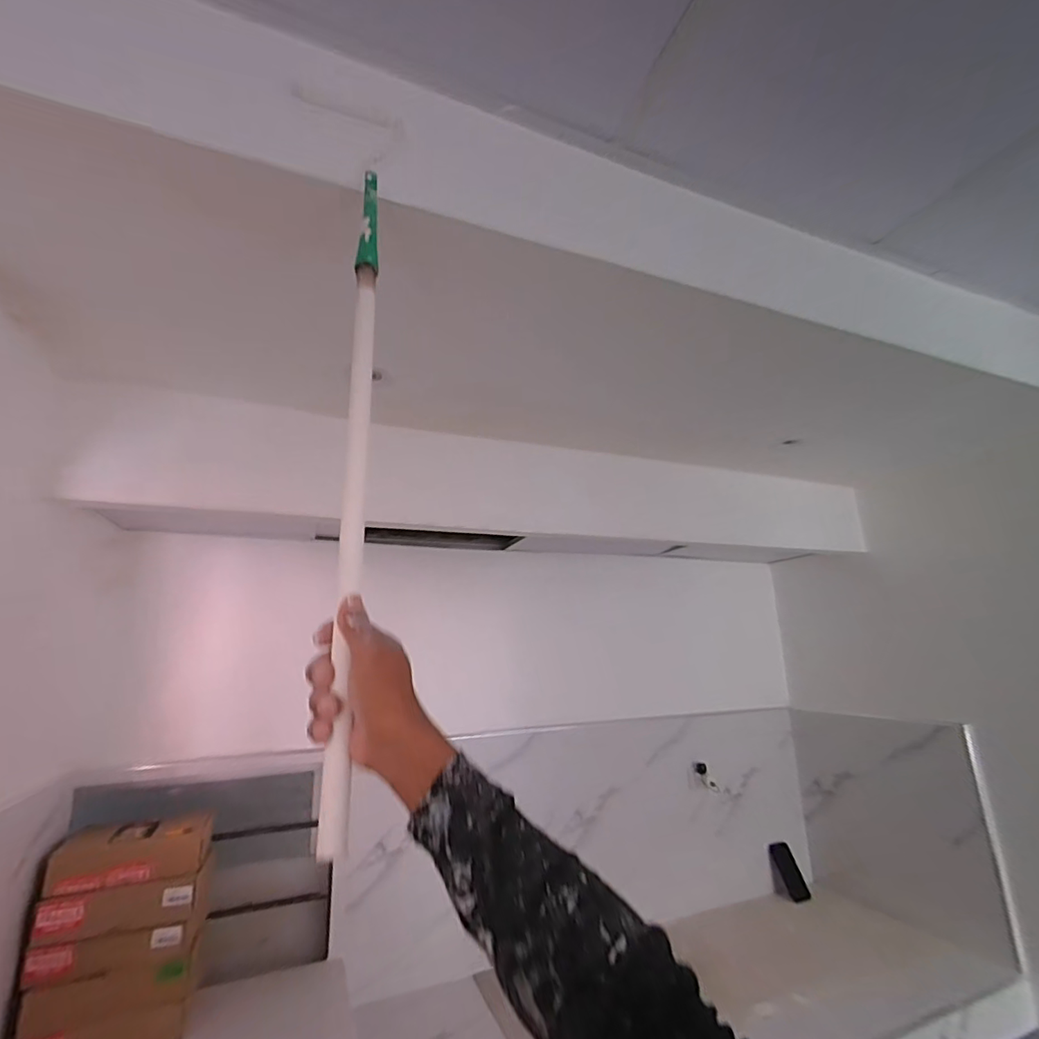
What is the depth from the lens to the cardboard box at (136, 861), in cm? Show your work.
Edge pixels: (45, 868), (211, 838)
True size across the view ≈ 37.0 cm
Size in pixels = √((211 - 45)² + (868 - 838)²) = 169 px
Focal length ≈ 520 px
Distance = focal length × true size / size in pixels = 520 × 37.0 / 169 = 113.8 cm
